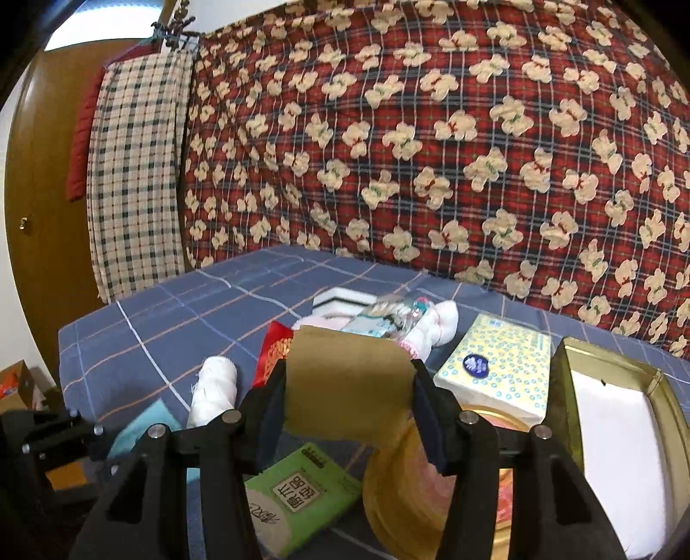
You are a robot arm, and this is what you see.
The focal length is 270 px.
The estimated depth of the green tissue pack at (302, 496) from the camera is 0.113 meters.
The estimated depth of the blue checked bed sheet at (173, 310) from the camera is 0.327 meters.
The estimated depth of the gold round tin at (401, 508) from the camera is 0.092 meters.
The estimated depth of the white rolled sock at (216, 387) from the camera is 0.182 meters.
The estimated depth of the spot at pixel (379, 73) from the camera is 0.386 meters.
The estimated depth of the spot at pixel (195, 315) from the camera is 0.323 meters.
